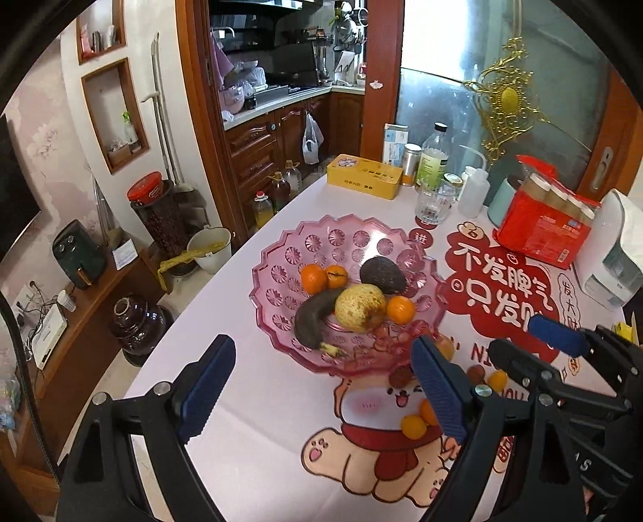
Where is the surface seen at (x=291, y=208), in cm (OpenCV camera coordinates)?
(-6.5, -14.6, 55.2)

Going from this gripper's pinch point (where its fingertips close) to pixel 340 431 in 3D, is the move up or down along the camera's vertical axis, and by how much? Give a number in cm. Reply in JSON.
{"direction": "down", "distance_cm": 16.8}

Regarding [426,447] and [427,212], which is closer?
[426,447]

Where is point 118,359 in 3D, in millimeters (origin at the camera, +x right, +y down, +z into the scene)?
(-1146, 493, 991)

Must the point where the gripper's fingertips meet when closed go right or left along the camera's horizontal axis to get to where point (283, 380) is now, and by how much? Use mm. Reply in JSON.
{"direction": "left", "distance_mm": 49}

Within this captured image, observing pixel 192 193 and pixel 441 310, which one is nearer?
pixel 441 310

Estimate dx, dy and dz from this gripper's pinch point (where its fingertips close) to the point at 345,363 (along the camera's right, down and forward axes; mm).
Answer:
(29, 68, 136)

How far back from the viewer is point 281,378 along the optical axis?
314mm

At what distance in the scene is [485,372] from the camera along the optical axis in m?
0.281

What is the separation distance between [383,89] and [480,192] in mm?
371

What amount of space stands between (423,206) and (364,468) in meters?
0.513

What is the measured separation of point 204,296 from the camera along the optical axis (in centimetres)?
39.9

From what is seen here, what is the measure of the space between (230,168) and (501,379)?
4.350 ft

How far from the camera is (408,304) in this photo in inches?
12.43

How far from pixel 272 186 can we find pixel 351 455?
5.054 ft

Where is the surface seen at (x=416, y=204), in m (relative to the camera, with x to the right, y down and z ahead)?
(0.225, -0.157, 0.527)

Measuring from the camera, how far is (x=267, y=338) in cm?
35.2

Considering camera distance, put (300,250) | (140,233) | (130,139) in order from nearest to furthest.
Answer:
(300,250) < (130,139) < (140,233)

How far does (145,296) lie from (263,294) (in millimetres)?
1165

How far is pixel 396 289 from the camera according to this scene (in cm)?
33.8

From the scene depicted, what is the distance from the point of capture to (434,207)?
1.616 ft

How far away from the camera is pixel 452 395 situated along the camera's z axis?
0.229 ft

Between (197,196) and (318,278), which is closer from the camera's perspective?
(318,278)

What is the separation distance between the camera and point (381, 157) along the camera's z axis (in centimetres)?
66.1

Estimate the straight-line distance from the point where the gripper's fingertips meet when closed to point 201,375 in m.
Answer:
0.068

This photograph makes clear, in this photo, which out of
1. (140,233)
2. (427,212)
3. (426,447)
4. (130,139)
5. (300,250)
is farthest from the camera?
(140,233)

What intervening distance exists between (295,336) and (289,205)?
0.352 m
